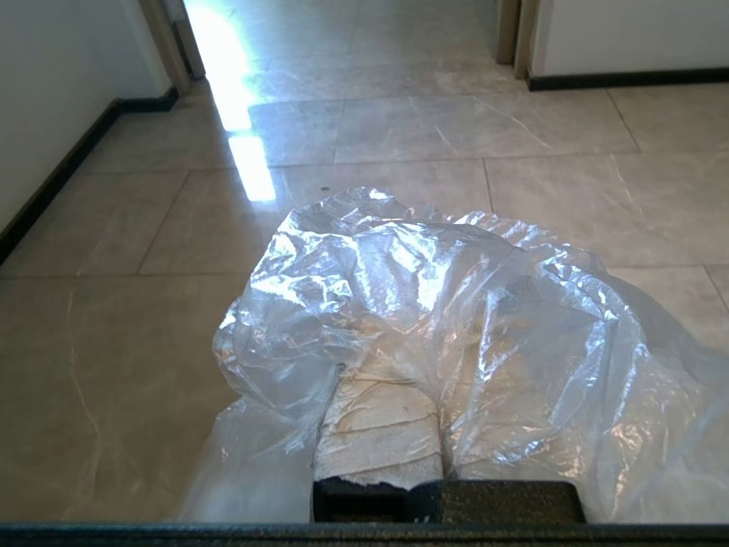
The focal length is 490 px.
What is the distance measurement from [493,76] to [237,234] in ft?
3.381

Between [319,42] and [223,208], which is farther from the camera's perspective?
[319,42]

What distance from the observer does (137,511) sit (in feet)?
2.480

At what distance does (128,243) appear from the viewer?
1211 millimetres

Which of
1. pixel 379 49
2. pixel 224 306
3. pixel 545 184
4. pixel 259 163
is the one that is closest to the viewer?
pixel 224 306

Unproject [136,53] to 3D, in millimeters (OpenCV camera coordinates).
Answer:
(-715, -689, 1564)

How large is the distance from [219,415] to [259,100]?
1175mm

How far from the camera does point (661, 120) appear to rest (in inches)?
54.05

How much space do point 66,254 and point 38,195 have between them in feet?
0.815

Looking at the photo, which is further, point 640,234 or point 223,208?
point 223,208

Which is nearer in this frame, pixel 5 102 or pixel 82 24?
pixel 5 102

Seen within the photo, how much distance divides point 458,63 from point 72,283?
1386 mm

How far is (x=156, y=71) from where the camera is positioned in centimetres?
162.1

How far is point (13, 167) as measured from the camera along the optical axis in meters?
1.255

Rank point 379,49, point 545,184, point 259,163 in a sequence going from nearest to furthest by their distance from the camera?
1. point 545,184
2. point 259,163
3. point 379,49

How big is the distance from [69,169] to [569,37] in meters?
1.503

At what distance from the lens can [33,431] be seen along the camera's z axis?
875 millimetres

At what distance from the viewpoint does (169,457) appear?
0.814 metres

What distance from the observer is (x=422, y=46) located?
187.7 centimetres

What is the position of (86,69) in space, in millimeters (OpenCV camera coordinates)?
(-849, -623, 1528)

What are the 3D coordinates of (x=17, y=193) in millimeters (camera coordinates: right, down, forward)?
(-876, -201, 1263)

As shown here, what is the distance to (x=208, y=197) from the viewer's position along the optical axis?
4.309ft

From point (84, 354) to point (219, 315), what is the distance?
0.878 ft
